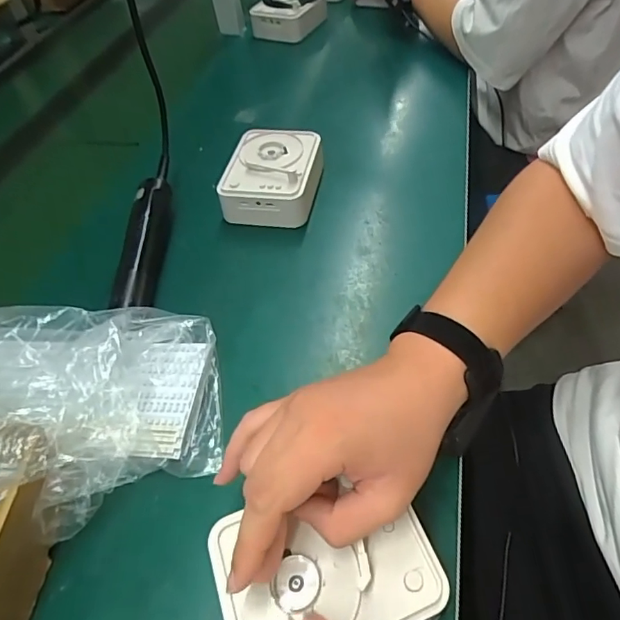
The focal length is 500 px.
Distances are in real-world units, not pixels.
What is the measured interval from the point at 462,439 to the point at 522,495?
160 millimetres

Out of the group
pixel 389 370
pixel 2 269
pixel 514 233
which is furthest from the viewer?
pixel 2 269

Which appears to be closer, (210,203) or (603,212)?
(603,212)

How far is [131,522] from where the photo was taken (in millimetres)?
371

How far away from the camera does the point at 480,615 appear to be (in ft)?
1.351

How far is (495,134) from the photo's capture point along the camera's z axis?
2.892ft

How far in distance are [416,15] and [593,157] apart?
589 mm

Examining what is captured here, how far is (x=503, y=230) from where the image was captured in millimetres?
383

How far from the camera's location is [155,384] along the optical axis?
1.392 feet

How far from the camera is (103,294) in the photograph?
790 millimetres

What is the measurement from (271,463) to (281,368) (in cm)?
17.5

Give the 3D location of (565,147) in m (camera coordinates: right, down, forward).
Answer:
(0.203, -0.129, 0.384)

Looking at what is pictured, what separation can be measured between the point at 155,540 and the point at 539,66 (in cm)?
77.2

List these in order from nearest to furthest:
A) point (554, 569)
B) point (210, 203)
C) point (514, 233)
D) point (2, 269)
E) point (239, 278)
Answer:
point (514, 233) < point (554, 569) < point (239, 278) < point (210, 203) < point (2, 269)

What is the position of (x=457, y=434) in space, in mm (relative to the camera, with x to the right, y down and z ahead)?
(104, 87, 351)

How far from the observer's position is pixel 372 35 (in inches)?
36.23

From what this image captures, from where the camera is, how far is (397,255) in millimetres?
516

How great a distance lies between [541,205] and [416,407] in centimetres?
19.9

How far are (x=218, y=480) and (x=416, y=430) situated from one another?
13.7 cm

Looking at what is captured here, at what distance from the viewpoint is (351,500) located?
294 mm

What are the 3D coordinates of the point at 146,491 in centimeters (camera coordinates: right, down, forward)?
(-12.2, 13.5, 38.3)

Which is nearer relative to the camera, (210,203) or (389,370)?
(389,370)
